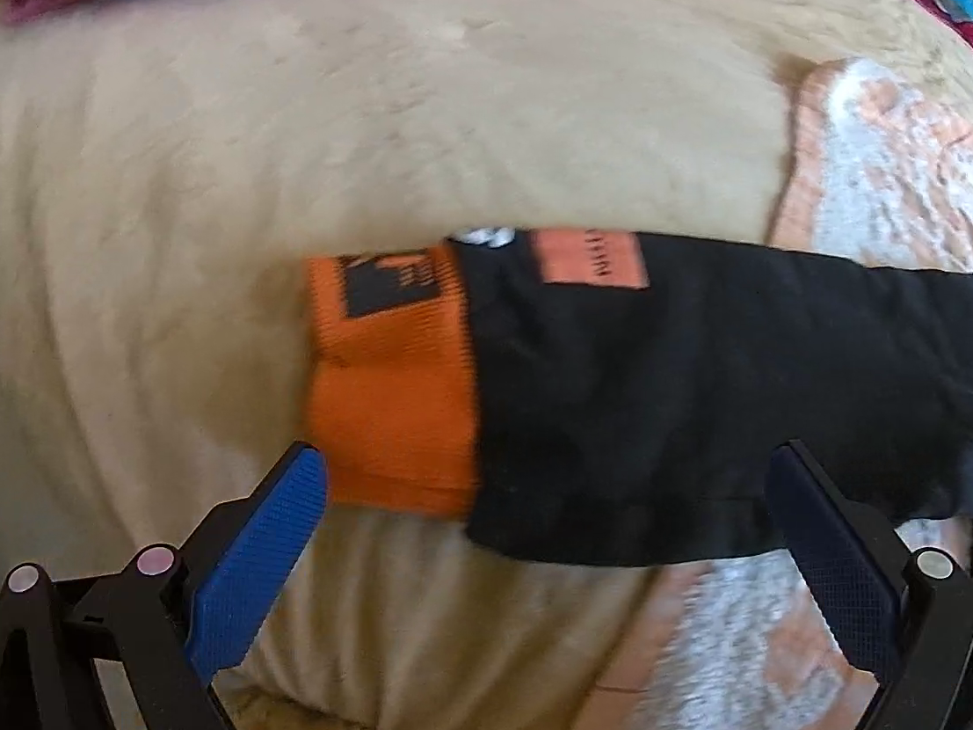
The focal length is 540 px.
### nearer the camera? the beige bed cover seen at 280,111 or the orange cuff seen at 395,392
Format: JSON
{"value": "orange cuff"}

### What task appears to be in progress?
The gripper appears to be handling cloth items, possibly to pick up or fold one of them.

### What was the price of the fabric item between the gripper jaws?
The photo cannot show its price.

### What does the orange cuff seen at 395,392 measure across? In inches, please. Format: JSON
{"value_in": 1.9}

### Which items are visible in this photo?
A black garment with an orange ribbed end, a peach and white cloth, a beige cover and two blue-padded gripper jaws are visible.

